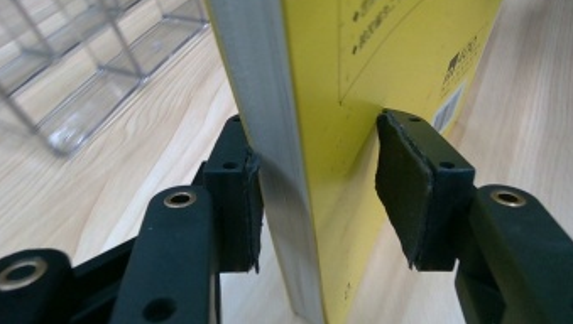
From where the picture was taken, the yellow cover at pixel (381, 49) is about eighty-three millimetres away.
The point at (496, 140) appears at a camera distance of two hundred two millimetres.
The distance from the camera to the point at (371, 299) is one hundred fifty-nine millimetres.
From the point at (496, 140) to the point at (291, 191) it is one hundred sixty-seven millimetres.
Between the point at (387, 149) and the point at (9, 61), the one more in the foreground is the point at (387, 149).
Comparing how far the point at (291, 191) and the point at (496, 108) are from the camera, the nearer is the point at (291, 191).
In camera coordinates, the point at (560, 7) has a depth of two hundred seventy-seven millimetres.
